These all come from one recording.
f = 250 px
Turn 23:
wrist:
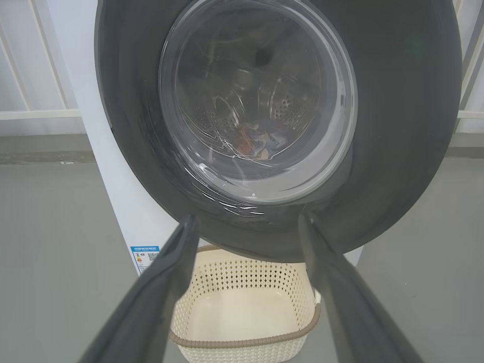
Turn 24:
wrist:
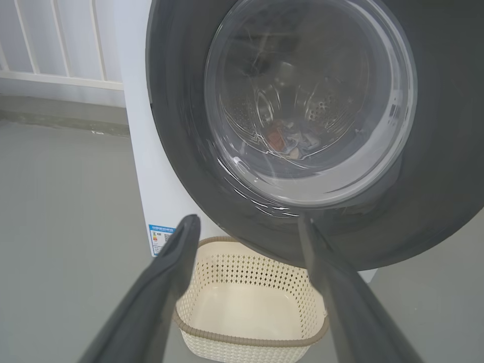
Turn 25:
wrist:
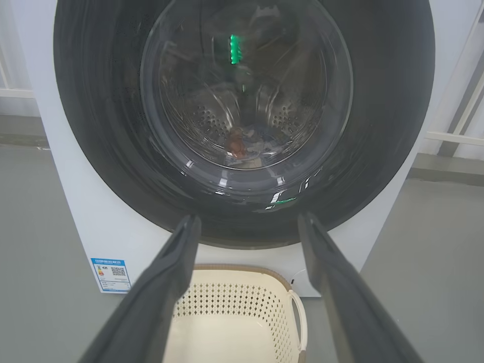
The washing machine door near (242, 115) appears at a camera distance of 384 mm.
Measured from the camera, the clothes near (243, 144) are 407 mm away.
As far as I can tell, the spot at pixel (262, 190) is 418 mm from the camera.
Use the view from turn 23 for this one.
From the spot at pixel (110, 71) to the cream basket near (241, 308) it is 529 mm.
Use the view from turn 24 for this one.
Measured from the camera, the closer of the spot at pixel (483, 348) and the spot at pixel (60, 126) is the spot at pixel (483, 348).
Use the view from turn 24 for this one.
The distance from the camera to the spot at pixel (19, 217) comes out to 716 mm.
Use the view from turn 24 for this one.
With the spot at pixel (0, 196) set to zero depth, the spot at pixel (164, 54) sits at -429 mm.
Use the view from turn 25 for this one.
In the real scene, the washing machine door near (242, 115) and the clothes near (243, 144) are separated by 47 mm, point to point.
